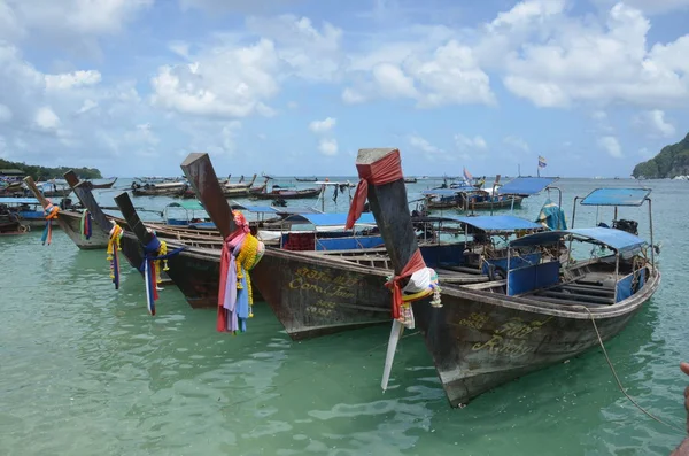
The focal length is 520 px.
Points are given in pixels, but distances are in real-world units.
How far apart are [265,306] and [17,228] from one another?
2186 centimetres

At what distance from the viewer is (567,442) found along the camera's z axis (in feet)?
22.0

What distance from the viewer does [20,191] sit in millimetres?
41344

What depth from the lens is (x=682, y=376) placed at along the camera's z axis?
8.93 meters

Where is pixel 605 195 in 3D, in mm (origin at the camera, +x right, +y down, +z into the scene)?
(7035, -866, 13898)

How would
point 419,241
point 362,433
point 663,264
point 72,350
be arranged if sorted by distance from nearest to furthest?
point 362,433 < point 72,350 < point 419,241 < point 663,264

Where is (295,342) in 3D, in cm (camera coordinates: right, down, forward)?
(-97, 229, 1030)

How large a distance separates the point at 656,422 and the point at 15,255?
75.6 ft

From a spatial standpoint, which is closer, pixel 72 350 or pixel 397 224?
pixel 397 224

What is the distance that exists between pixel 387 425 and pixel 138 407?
3644 mm

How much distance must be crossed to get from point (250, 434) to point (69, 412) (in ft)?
8.99

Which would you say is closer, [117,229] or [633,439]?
[633,439]

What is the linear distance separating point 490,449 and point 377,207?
347 centimetres

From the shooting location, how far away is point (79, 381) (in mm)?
8422

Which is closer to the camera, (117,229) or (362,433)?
(362,433)

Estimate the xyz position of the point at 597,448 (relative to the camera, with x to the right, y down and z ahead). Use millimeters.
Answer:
(3245, 2825, 6613)

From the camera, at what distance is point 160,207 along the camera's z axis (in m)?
57.2

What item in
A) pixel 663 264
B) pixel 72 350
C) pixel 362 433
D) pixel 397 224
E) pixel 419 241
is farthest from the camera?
pixel 663 264

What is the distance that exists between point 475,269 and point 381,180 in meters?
8.22

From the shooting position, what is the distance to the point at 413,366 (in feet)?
29.8

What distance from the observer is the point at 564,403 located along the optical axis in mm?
7762

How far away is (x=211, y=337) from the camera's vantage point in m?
10.7

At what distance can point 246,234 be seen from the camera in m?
7.62
